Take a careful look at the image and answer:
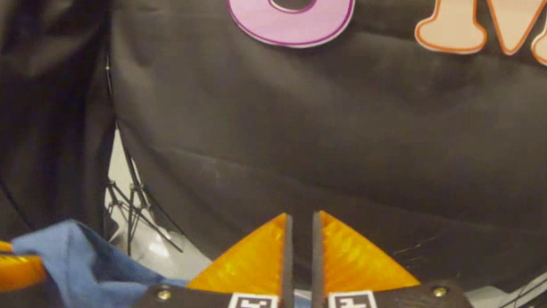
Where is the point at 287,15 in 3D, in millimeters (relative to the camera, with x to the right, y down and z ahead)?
(21, -260, 425)

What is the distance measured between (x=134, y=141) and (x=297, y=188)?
1.654 feet

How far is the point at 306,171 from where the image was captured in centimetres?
58.2

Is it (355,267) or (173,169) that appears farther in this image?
(173,169)

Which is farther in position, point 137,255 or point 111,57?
point 137,255

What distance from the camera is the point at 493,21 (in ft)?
0.899

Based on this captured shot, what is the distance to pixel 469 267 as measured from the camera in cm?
54.9

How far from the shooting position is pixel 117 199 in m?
0.894

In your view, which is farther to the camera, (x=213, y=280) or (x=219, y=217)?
(x=219, y=217)

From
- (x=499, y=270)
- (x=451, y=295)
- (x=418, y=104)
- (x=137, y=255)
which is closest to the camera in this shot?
(x=451, y=295)

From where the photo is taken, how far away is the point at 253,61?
1.647 ft

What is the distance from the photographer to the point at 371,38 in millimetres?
388

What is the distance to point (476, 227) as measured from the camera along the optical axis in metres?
0.486

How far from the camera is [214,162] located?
2.221 feet

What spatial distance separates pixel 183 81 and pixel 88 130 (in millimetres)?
348

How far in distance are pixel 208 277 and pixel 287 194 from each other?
1.796ft

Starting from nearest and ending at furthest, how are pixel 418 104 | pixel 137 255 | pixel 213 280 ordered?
pixel 213 280
pixel 418 104
pixel 137 255

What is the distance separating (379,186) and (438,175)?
4.61 inches

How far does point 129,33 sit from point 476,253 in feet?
3.420

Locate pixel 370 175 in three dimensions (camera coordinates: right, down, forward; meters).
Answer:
(0.183, 0.051, 0.524)

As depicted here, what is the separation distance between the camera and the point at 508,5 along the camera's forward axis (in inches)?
9.74

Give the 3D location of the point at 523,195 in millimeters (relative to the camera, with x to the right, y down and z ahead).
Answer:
(483, 128, 403)

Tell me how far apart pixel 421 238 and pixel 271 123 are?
1.445ft
